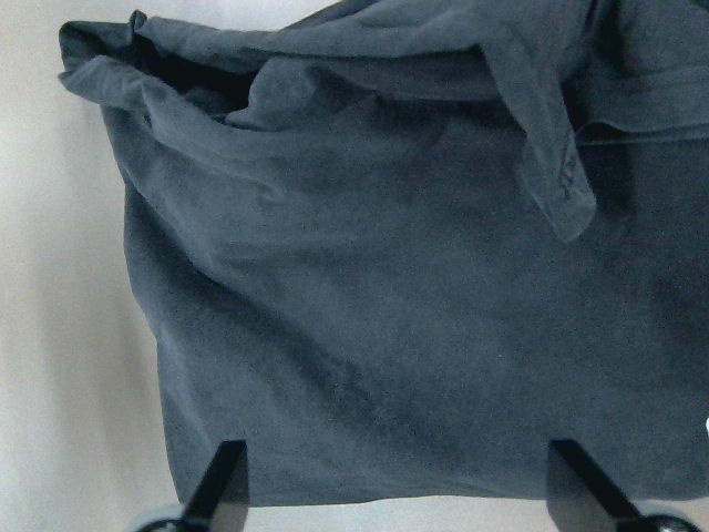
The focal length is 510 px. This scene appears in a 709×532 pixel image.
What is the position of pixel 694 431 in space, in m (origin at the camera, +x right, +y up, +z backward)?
(0.148, -0.073, -0.224)

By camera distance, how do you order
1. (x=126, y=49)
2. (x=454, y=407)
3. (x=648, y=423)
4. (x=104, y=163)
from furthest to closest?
(x=104, y=163), (x=126, y=49), (x=454, y=407), (x=648, y=423)

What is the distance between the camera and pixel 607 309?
23.8cm

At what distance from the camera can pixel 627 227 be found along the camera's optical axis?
236 mm

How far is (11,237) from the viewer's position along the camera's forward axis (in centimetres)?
42.6

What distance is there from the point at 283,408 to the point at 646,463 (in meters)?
0.180

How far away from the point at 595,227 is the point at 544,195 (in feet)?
0.125

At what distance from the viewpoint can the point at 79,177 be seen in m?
0.398

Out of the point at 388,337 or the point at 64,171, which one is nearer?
the point at 388,337

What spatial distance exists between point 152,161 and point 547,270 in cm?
23.1

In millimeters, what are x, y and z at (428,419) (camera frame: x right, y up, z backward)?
(37, -81, -266)

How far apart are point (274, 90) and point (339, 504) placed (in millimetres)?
227

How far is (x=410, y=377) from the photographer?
0.270m

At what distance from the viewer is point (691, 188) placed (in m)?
0.228

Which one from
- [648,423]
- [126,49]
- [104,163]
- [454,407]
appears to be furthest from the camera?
[104,163]

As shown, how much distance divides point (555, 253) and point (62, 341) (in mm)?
368

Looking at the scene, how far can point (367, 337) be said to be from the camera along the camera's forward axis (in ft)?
0.908

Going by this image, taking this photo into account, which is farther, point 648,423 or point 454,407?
point 454,407

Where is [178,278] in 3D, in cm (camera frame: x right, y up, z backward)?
(-10.6, -0.9, -30.8)

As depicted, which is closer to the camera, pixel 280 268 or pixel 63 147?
pixel 280 268

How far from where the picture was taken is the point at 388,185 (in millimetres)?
256

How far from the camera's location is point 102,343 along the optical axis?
38.8 centimetres

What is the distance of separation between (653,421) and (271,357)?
19.1cm
